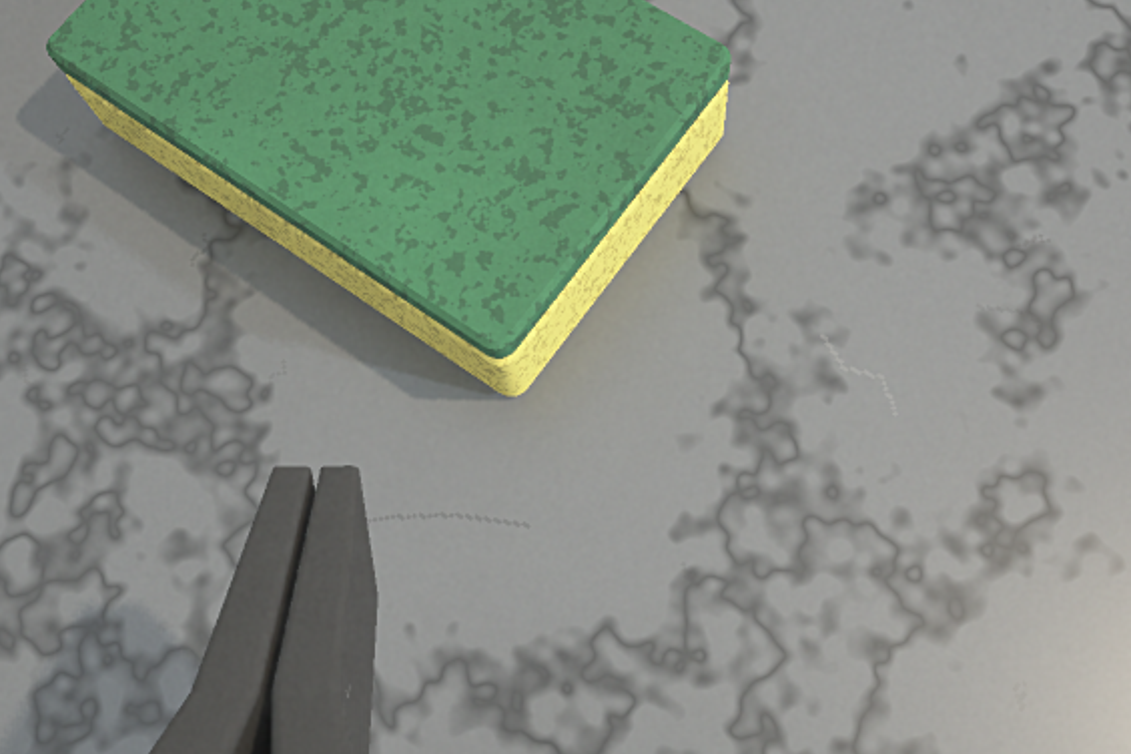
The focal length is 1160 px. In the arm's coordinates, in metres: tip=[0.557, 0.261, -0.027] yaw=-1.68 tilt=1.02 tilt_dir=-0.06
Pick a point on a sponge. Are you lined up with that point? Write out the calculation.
Sponge: at (418, 133)
Spot straight below the gripper: (434, 628)
Offset right in the image ≈ -0.001 m
Offset up in the image ≈ 0.079 m
Image right, in the arm's axes = (cos(yaw), sin(yaw)) = (cos(-1.68), sin(-1.68)) = (-0.109, -0.994)
Image up, in the arm's axes = (-sin(yaw), cos(yaw)) = (0.994, -0.109)
Move = offset right · image right + offset up · image up = -0.001 · (-0.109, -0.994) + 0.079 · (0.994, -0.109) = (0.079, -0.008) m
New position = tip + move = (0.557, 0.261) + (0.079, -0.008) = (0.636, 0.253) m
Distance to move = √(0.079² + (-0.008)²) = 0.079 m
Lined up (within 0.02 m)? 0.079 ≥ 0.02, so no
